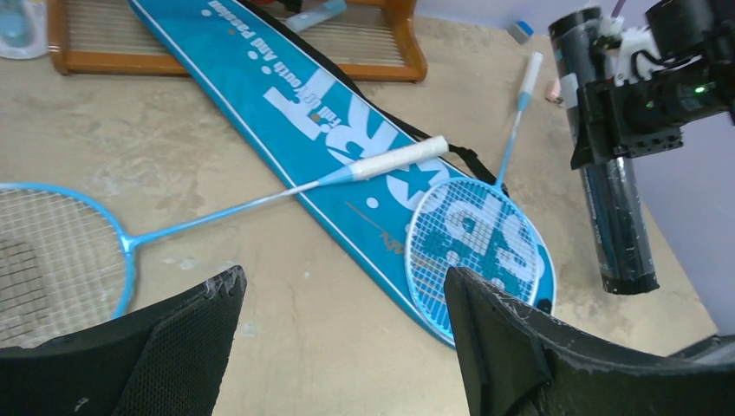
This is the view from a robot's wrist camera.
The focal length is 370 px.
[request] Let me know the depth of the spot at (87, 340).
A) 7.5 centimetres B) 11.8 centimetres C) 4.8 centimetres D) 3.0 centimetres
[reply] A) 7.5 centimetres
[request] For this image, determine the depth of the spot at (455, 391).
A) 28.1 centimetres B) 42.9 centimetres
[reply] B) 42.9 centimetres
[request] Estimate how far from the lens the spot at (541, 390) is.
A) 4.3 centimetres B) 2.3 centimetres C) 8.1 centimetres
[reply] C) 8.1 centimetres
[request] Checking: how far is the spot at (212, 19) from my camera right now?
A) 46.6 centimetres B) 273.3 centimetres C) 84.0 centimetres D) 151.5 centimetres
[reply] A) 46.6 centimetres
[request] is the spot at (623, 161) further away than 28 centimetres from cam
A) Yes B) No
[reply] A) Yes
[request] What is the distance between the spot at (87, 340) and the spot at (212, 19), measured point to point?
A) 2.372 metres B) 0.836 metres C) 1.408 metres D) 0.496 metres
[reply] D) 0.496 metres
